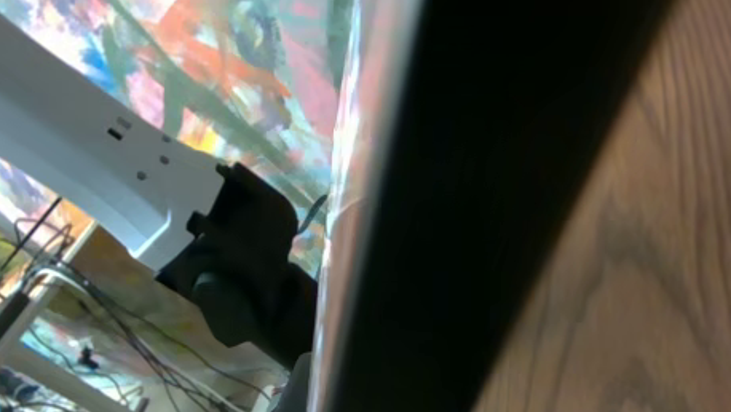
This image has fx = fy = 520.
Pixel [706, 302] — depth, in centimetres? The camera is 26.6 cm from pixel [706, 302].
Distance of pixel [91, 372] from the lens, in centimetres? I'd estimate 241.1 cm.
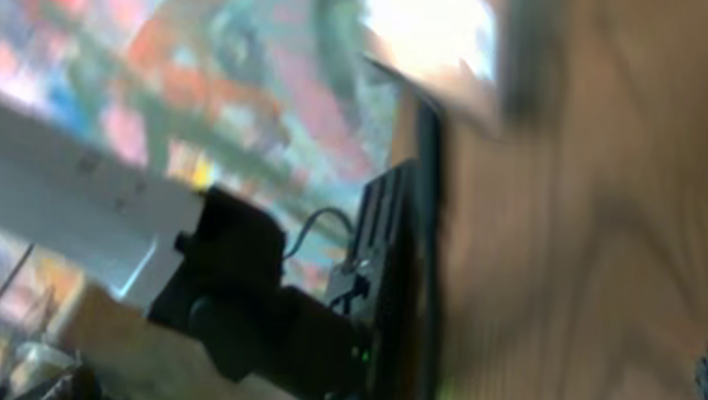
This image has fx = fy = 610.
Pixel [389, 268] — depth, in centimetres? The camera is 45.6 cm from pixel [389, 268].
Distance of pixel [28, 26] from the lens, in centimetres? I'd estimate 101.0 cm.
